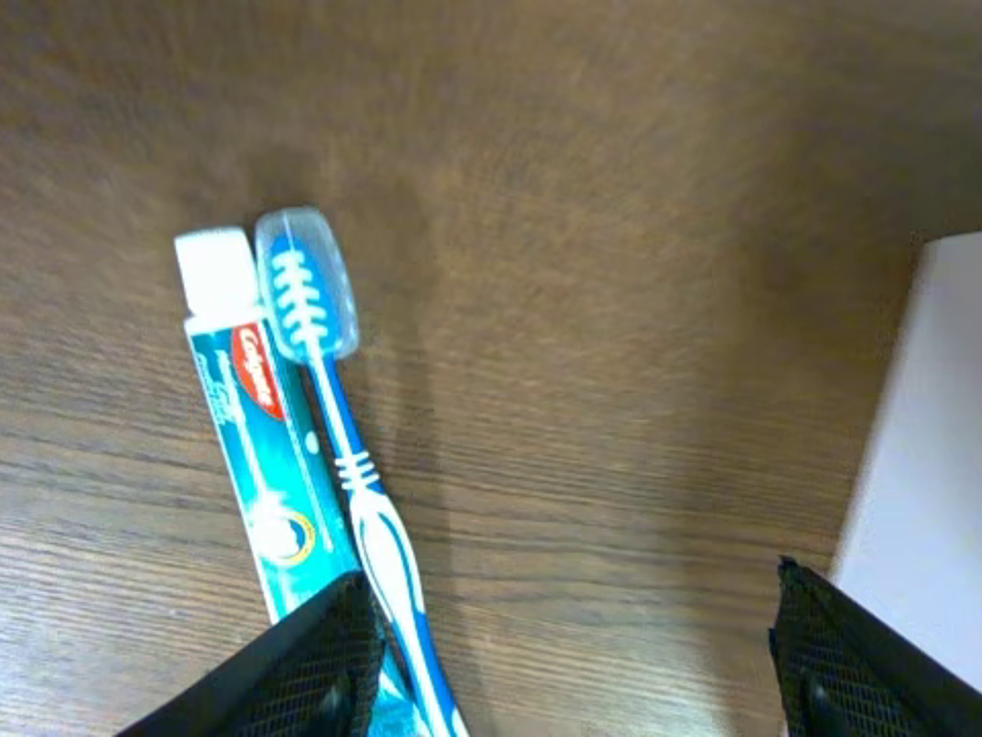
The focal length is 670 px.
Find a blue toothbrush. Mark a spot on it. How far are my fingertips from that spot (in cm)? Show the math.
Where the fingertips would meet: at (576, 605), depth: about 9.5 cm
Blue toothbrush: at (301, 265), depth: about 16.0 cm
Ahead = object depth - fingertip depth = 16.0 - 9.5 = 6.5 cm
Right of the fingertips: about -6.7 cm
Down from the fingertips: about -5.9 cm
Straight-line distance = sqrt(ahead^2 + right^2 + down^2) = sqrt(6.5^2 + (-6.7)^2 + (-5.9)^2) = 11.0 cm
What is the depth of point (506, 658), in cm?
19.9
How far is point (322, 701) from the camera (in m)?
0.076
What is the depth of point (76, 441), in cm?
18.0
